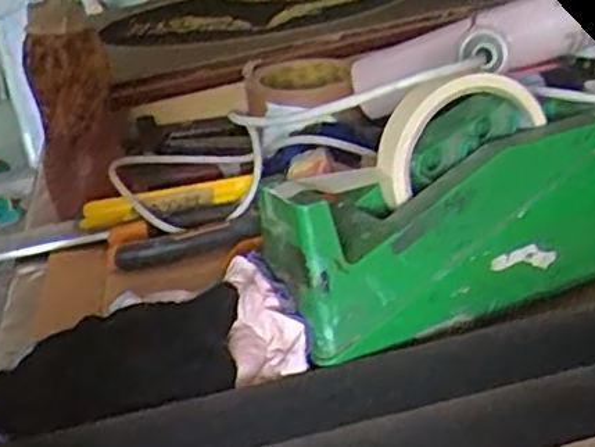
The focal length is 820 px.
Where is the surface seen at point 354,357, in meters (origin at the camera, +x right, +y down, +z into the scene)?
(0.027, 0.064, 0.390)

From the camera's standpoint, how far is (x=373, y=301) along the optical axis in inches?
15.40

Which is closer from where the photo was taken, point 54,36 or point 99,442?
point 99,442

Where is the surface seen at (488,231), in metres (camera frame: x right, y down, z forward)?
(0.096, 0.004, 0.409)

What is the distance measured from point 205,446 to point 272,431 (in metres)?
0.029

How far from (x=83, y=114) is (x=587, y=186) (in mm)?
360

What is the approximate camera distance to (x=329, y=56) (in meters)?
0.759

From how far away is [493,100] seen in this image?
17.10 inches

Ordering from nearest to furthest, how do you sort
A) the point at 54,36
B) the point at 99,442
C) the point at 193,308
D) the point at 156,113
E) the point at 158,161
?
the point at 99,442 < the point at 193,308 < the point at 54,36 < the point at 158,161 < the point at 156,113

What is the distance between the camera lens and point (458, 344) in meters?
0.387

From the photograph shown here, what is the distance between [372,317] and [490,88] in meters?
0.138

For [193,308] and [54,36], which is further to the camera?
[54,36]

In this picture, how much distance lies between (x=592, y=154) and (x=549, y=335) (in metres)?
0.105

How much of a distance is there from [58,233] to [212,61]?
0.220 meters

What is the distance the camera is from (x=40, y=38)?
57.8cm

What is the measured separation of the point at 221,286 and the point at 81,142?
19.6cm

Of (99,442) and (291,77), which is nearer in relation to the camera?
(99,442)

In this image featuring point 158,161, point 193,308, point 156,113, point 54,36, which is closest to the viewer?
point 193,308

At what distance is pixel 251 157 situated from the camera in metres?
0.628

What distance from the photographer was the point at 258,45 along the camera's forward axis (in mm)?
742

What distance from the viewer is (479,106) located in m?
0.433

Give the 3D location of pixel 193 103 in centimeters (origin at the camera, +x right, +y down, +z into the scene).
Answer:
(-9.3, -10.8, 73.5)

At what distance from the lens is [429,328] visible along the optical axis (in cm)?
40.4
